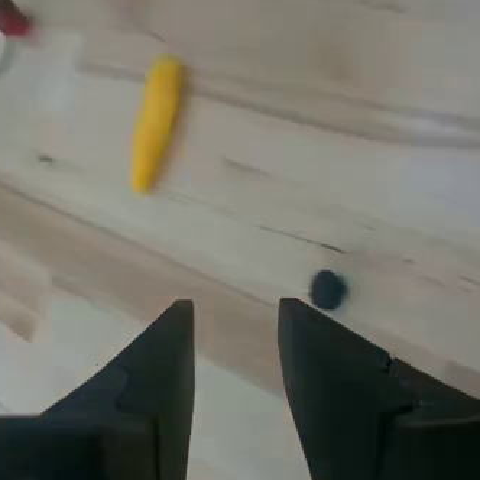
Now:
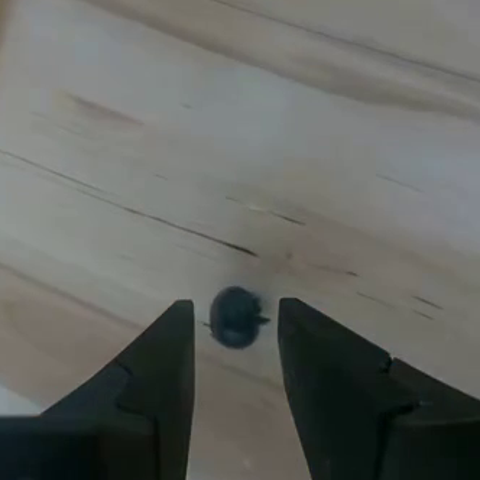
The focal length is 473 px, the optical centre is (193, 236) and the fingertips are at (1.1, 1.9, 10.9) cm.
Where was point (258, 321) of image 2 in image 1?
[342, 294]
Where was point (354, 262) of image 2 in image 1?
[411, 253]
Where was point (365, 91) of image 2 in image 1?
[416, 140]
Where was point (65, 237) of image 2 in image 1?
[224, 247]
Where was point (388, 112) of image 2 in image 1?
[432, 151]
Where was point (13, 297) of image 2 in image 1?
[193, 286]
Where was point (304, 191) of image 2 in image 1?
[374, 208]
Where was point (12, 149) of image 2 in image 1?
[193, 195]
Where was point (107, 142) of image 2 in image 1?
[250, 187]
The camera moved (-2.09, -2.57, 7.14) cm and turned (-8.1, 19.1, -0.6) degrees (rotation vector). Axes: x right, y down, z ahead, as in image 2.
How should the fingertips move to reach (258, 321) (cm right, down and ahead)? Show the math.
In image 1: (342, 294)
Lens distortion: small
Without the rotation = (342, 294) rotated by (8.1, -19.1, 0.6) degrees = (179, 226)
Parallax in y = 226 - 321 = -95 px
Pixels from centre = 226 - 236 = -10 px
Depth = (focal length * move down - pixels from centre * move ahead) / parallax = (473 * (-2.57) - (-10) * 7.14) / (-95) = (-1215.61 - (-71.4)) / (-95) = -1144.21 / (-95) = 12.0 cm
Right of the camera = (x - centre x) * depth / focal length = (258 - 193) * 12.0 / 473 = 1.6 cm
Down from the camera = (y - centre y) * depth / focal length = (321 - 236) * 12.0 / 473 = 2.2 cm
Offset = (right, down, depth) - fingertips = (1.6, 2.2, 12.0) - (1.1, 1.9, 10.9) = (0.5, 0.3, 1.1) cm
If I closed now, would that point be between the fingertips? maybe
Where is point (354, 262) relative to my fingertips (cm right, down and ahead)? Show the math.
In image 1: (411, 253)
Lens distortion: small
Without the rotation = (411, 253) rotated by (8.1, -19.1, 0.6) degrees = (240, 188)
Parallax in x = 240 - 354 = -114 px
Pixels from centre = 240 - 193 = 47 px
Depth = (focal length * move right - pixels from centre * move ahead) / parallax = (473 * (-2.09) - 47 * 7.14) / (-114) = (-988.57 - 335.58) / (-114) = -1324.15 / (-114) = 11.6 cm
Right of the camera = (x - centre x) * depth / focal length = (354 - 193) * 11.6 / 473 = 3.9 cm
Down from the camera = (y - centre y) * depth / focal length = (262 - 236) * 11.6 / 473 = 0.6 cm
Offset = (right, down, depth) - fingertips = (3.9, 0.6, 11.6) - (1.1, 1.9, 10.9) = (2.8, -1.3, 0.7) cm
If I closed now, would that point be between the fingertips? maybe
